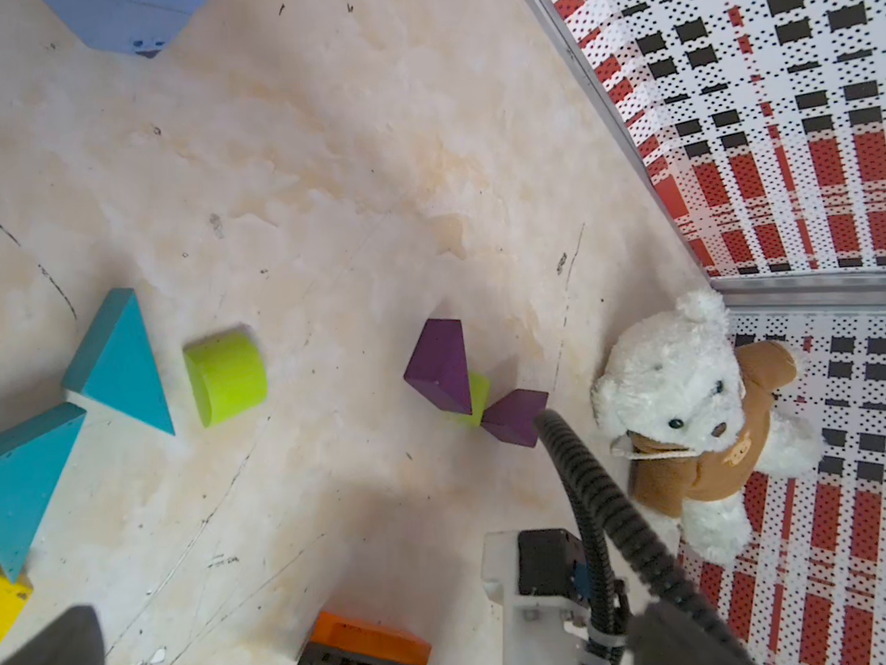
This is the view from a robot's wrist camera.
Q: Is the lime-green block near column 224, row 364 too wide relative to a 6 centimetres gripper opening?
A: nope
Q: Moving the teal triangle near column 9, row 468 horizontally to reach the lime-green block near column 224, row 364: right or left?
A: right
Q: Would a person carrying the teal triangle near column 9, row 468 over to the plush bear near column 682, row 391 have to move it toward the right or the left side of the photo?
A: right
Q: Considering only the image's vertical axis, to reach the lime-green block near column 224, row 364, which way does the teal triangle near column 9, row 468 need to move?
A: up
